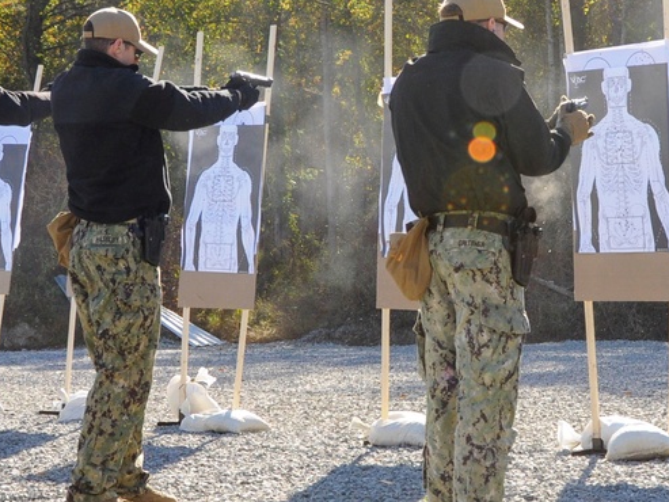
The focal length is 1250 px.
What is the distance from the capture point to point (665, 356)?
13.3 metres

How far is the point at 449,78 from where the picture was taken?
4.48m

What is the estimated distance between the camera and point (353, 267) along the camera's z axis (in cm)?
2021

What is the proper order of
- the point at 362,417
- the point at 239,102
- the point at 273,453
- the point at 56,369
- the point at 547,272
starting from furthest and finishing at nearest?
the point at 547,272
the point at 56,369
the point at 362,417
the point at 273,453
the point at 239,102

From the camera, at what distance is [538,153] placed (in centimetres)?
439

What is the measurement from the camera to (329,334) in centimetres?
1929

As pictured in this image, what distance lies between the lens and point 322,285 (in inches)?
824

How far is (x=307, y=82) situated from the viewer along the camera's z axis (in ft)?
84.4

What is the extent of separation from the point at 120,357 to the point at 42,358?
11.5m

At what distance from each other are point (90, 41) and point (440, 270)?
6.03 feet

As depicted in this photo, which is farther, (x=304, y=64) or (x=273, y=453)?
(x=304, y=64)

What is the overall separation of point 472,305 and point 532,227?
35 cm

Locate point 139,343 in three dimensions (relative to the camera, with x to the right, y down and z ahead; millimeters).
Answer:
(-797, 378, 5122)

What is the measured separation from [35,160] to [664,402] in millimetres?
16122

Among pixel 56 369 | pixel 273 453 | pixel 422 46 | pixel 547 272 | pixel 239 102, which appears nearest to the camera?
pixel 239 102

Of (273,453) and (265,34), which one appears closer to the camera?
(273,453)

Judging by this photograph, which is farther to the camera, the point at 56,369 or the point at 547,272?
the point at 547,272

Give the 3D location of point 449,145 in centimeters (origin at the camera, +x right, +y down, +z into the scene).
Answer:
(41, -38, 446)

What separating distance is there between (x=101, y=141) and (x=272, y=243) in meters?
21.0

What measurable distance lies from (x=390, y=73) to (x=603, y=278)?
6.03ft

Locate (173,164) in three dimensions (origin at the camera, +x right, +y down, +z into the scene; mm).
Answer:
(-3315, -1769, 25573)

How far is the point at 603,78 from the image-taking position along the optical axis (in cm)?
712

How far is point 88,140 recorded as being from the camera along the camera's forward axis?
5115 millimetres
